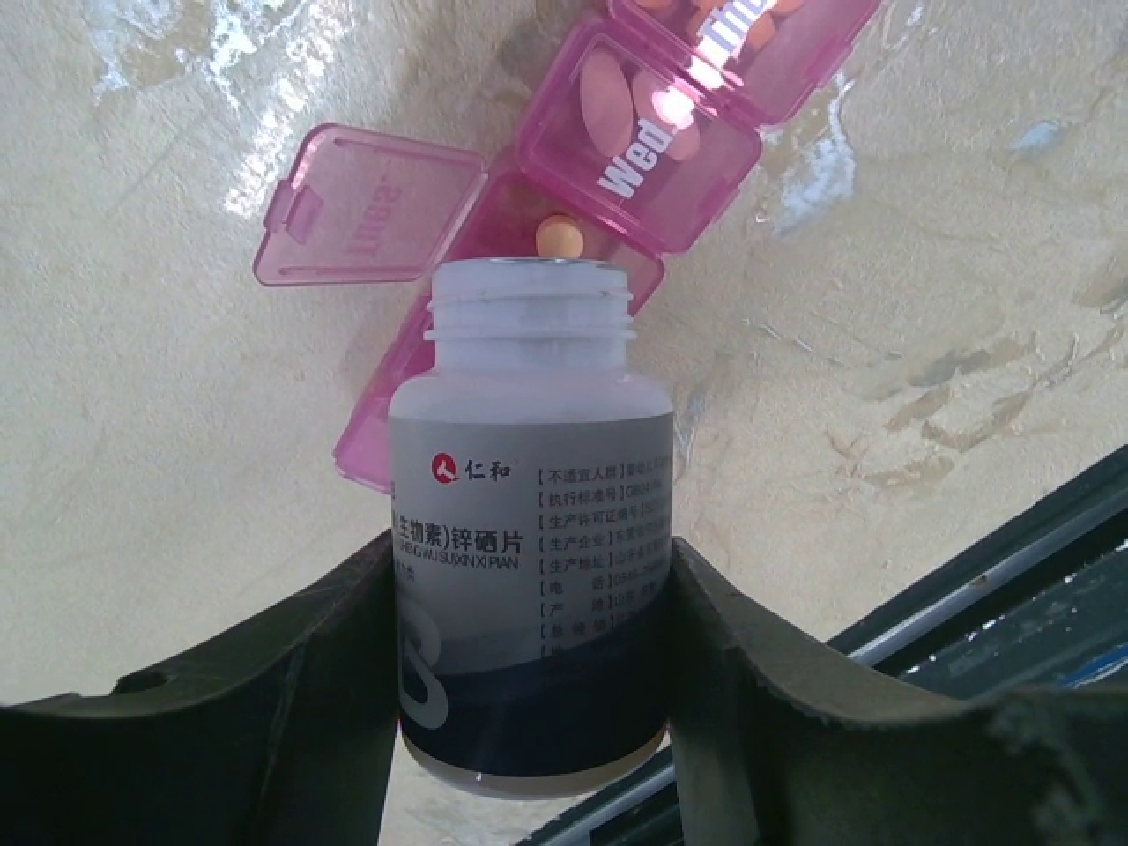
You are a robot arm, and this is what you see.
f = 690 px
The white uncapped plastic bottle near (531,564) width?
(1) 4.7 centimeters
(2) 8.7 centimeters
1
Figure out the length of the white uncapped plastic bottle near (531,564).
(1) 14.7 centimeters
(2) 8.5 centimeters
2
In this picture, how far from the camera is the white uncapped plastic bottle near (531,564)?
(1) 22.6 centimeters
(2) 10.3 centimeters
2
